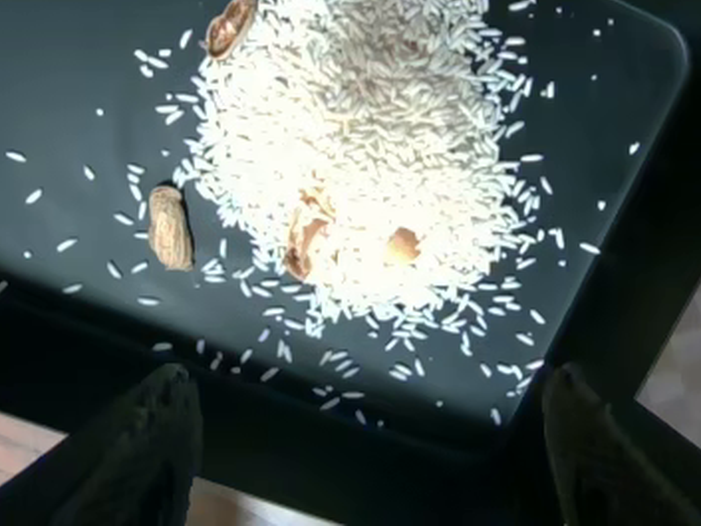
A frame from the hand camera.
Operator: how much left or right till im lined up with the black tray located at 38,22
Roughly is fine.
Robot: left by 0.10 m
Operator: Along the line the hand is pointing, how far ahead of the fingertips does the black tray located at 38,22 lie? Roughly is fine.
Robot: about 0.12 m
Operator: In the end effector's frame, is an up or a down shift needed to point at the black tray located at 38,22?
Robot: up
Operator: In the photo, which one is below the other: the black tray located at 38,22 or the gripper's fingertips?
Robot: the gripper's fingertips
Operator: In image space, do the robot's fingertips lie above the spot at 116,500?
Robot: yes
